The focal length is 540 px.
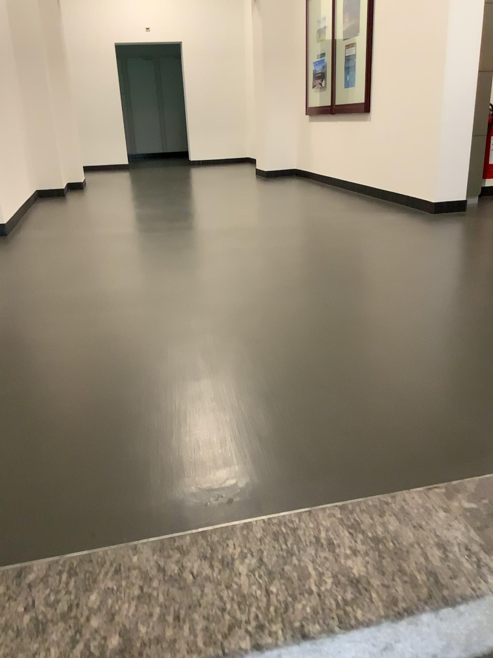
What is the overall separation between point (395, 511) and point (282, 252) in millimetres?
2472

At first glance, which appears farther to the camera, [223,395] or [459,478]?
[223,395]

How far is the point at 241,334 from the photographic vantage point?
2225mm

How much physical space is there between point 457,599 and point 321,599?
0.25 meters

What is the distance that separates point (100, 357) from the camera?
2070 millimetres

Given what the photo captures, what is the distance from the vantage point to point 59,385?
1.85 m

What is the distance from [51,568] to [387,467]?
2.59ft

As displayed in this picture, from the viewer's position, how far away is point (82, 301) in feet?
9.07

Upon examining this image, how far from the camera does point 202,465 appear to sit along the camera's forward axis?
4.52 ft

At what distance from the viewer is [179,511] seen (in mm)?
1216

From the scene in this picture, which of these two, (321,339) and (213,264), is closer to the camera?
(321,339)

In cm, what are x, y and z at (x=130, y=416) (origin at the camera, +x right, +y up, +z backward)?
(-34, -28, -162)

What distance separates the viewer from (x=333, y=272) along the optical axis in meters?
3.02

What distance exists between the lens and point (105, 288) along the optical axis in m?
2.95

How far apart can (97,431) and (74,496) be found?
287 millimetres

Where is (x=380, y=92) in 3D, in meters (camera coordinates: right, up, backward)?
(1.20, 2.03, -4.83)

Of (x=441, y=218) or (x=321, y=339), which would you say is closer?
(x=321, y=339)

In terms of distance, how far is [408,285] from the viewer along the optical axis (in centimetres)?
273

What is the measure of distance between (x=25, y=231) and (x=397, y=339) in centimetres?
355

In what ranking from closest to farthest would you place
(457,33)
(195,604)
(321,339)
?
(195,604) → (321,339) → (457,33)

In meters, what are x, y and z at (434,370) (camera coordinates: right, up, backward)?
(0.63, -0.16, -1.83)

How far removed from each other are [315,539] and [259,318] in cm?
135

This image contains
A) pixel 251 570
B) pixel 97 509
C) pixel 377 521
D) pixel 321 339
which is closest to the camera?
pixel 251 570
